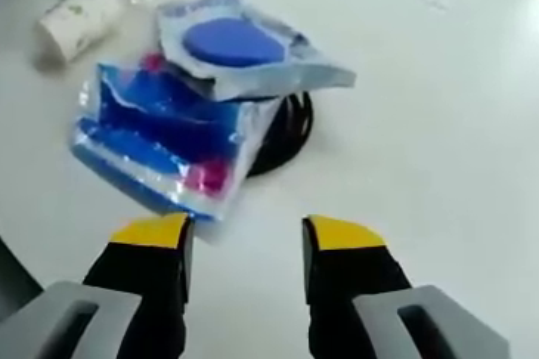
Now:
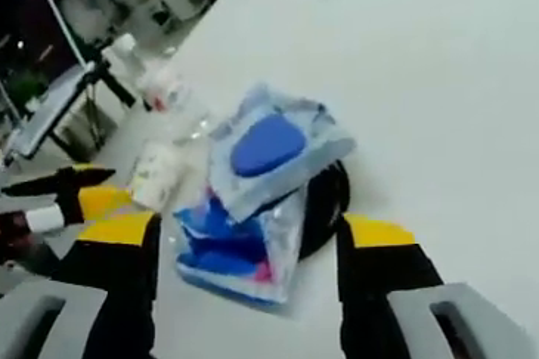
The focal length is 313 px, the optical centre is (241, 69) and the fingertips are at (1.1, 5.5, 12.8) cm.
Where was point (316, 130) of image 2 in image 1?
[299, 53]
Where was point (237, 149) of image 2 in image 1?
[192, 33]
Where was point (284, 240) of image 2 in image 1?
[240, 148]
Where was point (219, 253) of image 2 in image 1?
[138, 134]
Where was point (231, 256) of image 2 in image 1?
[154, 143]
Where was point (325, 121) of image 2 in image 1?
[310, 49]
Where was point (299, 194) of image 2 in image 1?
[274, 104]
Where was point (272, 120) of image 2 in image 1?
[240, 24]
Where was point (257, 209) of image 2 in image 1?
[238, 95]
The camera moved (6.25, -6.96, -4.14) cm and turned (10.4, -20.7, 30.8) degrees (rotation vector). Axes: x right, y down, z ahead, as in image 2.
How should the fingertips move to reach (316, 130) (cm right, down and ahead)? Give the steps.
Same point in image 1: (299, 53)
Lens distortion: small
Corrected for the turn = (299, 53) rotated by (-10.4, 20.7, -30.8) degrees = (421, 45)
Parallax in x = 421 - 316 = 105 px
Pixels from centre = 421 - 241 = 180 px
Depth = (focal length * move right - pixels from centre * move ahead) / parallax = (313 * 6.25 - 180 * (-4.14)) / 105 = (1956.25 - (-745.2)) / 105 = 2701.45 / 105 = 25.7 cm
Right of the camera: about 6.4 cm
Down from the camera: about 5.2 cm
Offset = (right, down, depth) - fingertips = (6.4, 5.2, 25.7) - (1.1, 5.5, 12.8) = (5.3, -0.3, 12.9) cm
Is that point where the fingertips would close? no
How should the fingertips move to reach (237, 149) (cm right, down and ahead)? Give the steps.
Same point in image 1: (192, 33)
Lens distortion: small
Corrected for the turn = (192, 33) rotated by (-10.4, 20.7, -30.8) degrees = (305, 88)
Parallax in x = 305 - 237 = 68 px
Pixels from centre = 305 - 241 = 64 px
Depth = (focal length * move right - pixels from centre * move ahead) / parallax = (313 * 6.25 - 64 * (-4.14)) / 68 = (1956.25 - (-264.96)) / 68 = 2221.21 / 68 = 32.7 cm
Right of the camera: about -0.5 cm
Down from the camera: about 8.6 cm
Offset = (right, down, depth) - fingertips = (-0.5, 8.6, 32.7) - (1.1, 5.5, 12.8) = (-1.6, 3.1, 19.9) cm
Is that point where the fingertips would close? no
